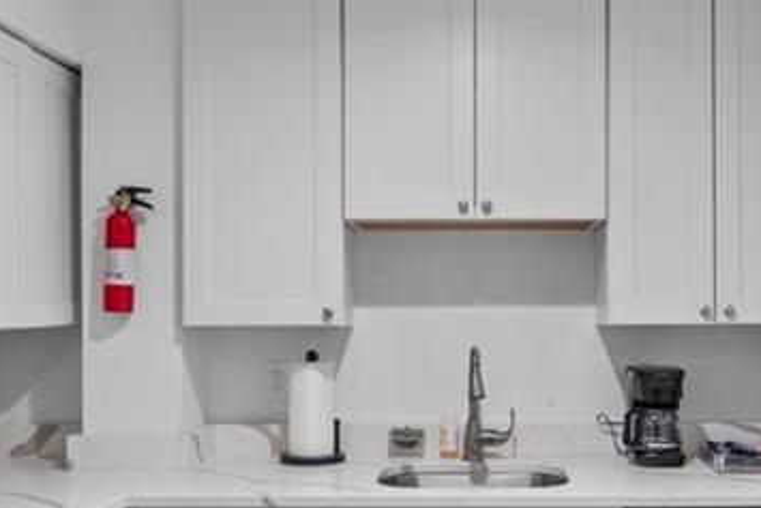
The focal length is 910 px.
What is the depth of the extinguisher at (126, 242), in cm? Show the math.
Edges: (133, 185), (109, 315)
True span: about 37.0 cm
Span in the image = sqrt((133 - 109)^2 + (315 - 185)^2) = 132 px
Depth = focal length * true span / span in the image = 910 * 37.0 / 132 = 255.1 cm
